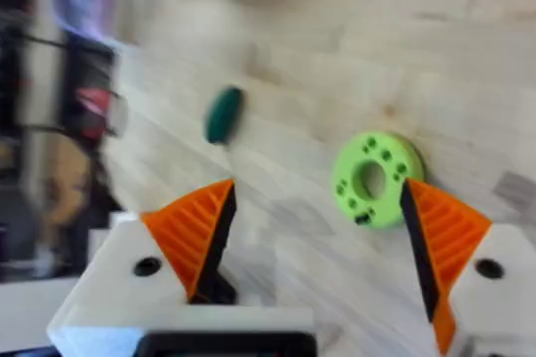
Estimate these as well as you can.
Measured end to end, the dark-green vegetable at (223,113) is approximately 0.08 m.
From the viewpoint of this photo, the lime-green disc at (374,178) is 0.35 m away.
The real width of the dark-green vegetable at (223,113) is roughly 0.04 m.
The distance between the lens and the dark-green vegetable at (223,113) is 0.49 m.
